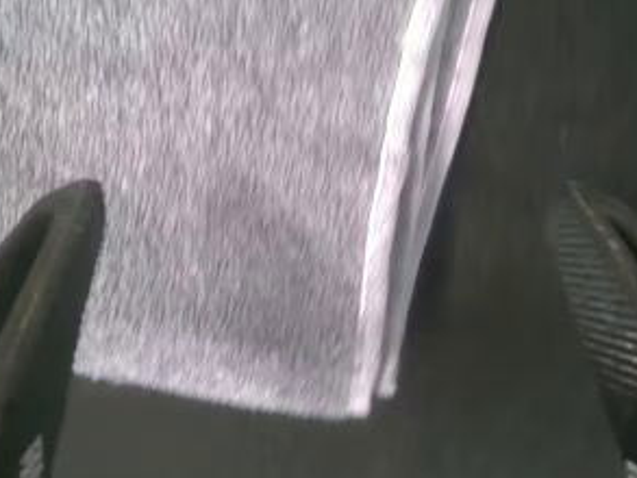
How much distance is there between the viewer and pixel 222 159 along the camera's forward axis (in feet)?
0.551

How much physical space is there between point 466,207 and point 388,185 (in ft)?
0.071

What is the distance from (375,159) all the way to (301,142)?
0.058 feet

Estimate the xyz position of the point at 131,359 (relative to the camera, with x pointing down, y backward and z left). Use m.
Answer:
(0.033, -0.191, 0.052)

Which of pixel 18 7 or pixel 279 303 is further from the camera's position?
pixel 279 303

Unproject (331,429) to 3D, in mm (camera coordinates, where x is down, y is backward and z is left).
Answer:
(55, -204, -3)

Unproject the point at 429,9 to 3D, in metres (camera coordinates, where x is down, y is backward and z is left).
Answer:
(-0.049, -0.153, -0.024)

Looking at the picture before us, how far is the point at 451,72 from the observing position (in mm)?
159

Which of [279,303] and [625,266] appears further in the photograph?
[279,303]

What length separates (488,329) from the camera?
0.189 metres

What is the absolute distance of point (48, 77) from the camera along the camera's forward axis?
0.161 meters

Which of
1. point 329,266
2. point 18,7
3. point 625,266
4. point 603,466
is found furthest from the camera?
point 603,466

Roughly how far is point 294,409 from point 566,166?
9.6 centimetres

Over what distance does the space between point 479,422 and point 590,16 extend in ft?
0.359

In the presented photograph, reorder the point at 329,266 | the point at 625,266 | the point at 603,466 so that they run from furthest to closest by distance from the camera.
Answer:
the point at 603,466, the point at 329,266, the point at 625,266

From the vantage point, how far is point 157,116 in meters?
0.164

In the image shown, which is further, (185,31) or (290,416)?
(290,416)

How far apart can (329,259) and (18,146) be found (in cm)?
8.1

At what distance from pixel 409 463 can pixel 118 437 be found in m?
0.087

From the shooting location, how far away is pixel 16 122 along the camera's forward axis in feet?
0.542

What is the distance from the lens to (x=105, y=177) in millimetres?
170

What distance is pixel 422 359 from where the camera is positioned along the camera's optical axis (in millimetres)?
193

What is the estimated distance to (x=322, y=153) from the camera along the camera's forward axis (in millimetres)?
167
